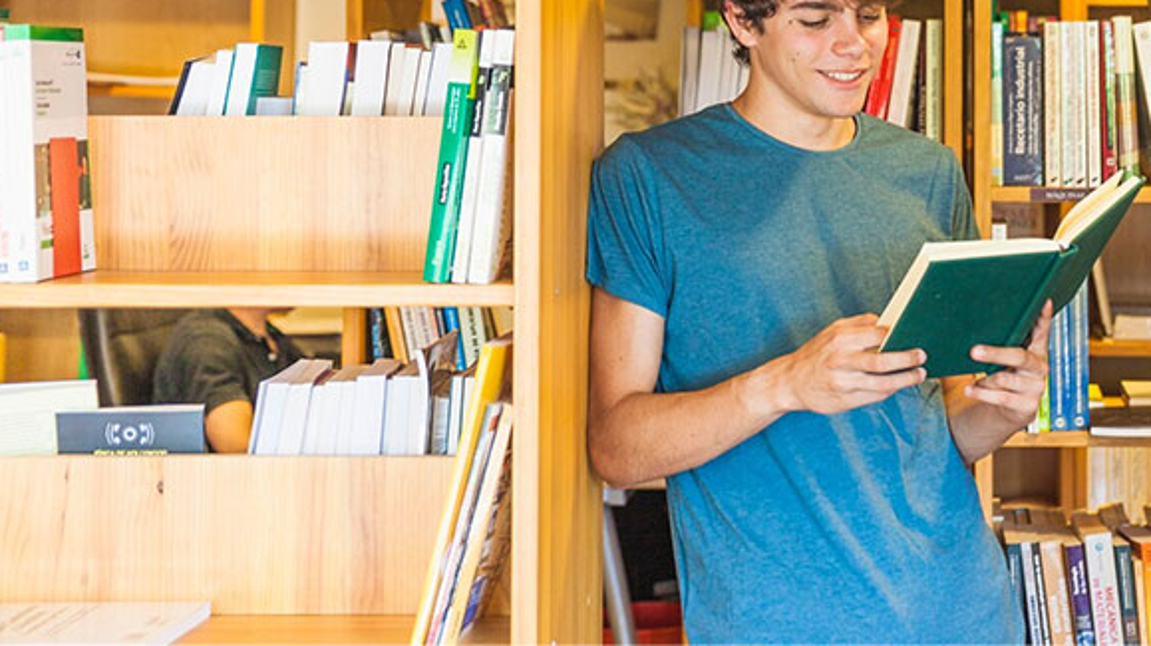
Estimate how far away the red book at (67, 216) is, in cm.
143.8
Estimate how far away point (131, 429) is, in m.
1.526
